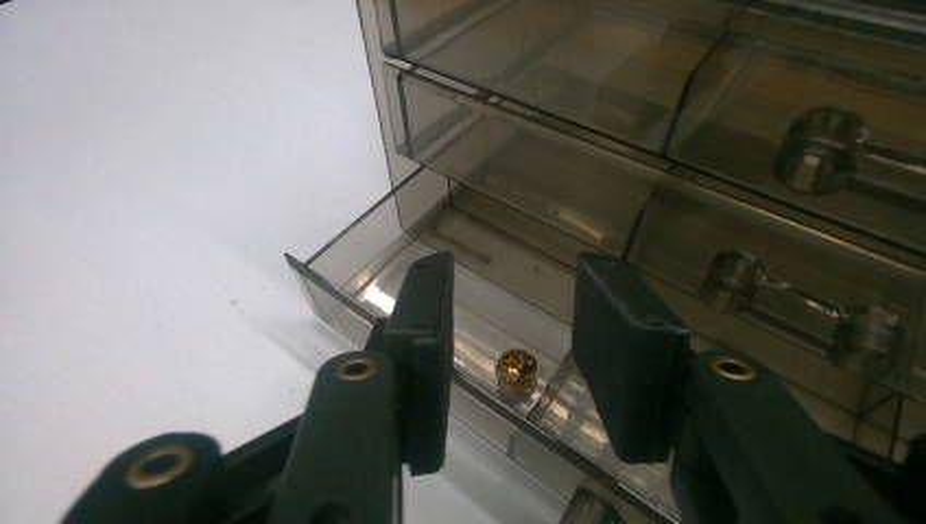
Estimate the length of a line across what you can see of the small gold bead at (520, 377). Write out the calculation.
Actual span ≈ 1.1 cm
Endpoints: (496, 377), (536, 377)
Span in the image = 536 - 496 = 40 px
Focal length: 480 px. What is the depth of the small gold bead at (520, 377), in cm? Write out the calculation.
Distance from the camera = focal length × actual span / span in the image = 480 × 1.1 / 40 = 13.2 cm
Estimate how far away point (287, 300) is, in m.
0.165
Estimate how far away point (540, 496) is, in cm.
12.2
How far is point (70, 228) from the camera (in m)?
0.191
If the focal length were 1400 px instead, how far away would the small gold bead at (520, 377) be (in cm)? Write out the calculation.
Distance from the camera = focal length × actual span / span in the image = 1400 × 1.1 / 40 = 38.5 cm
